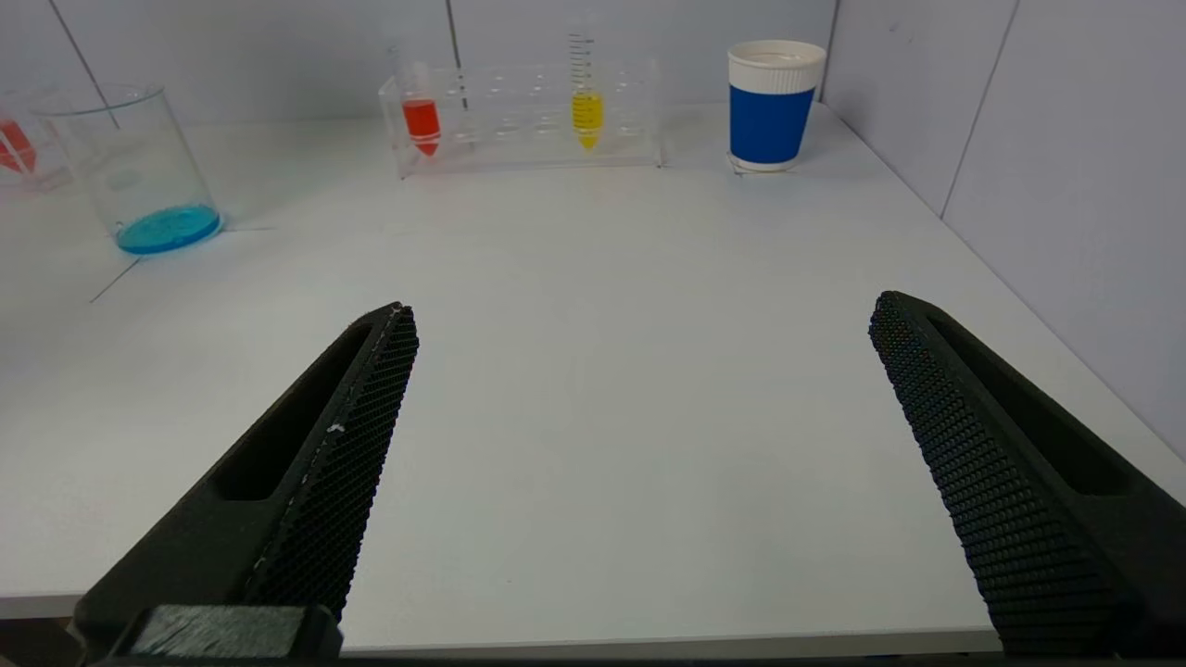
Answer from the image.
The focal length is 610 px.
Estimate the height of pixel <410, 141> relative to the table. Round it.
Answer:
3 cm.
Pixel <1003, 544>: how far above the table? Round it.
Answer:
14 cm.
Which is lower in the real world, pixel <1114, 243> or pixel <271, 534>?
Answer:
Pixel <1114, 243>.
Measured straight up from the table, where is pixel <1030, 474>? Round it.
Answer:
15 cm.
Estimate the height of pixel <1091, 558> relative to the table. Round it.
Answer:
15 cm.
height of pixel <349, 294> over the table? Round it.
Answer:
0 cm.
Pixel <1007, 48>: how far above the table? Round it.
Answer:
12 cm.
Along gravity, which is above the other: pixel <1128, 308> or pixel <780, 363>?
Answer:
Pixel <1128, 308>.
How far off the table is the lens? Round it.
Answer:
21 cm.
